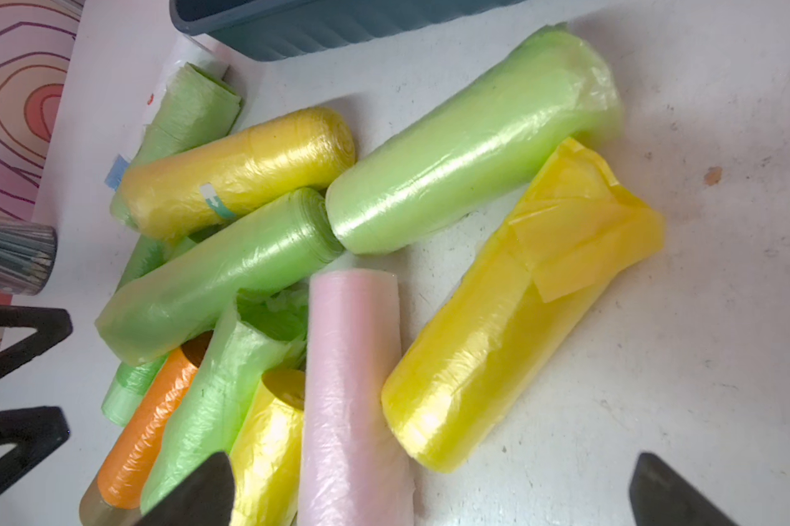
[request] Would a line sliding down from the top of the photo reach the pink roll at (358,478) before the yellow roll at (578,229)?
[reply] No.
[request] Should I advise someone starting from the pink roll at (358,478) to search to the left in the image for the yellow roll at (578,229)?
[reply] No.
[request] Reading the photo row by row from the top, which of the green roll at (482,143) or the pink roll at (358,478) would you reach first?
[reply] The green roll.
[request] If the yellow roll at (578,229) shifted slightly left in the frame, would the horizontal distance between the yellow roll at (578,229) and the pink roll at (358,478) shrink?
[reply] Yes.
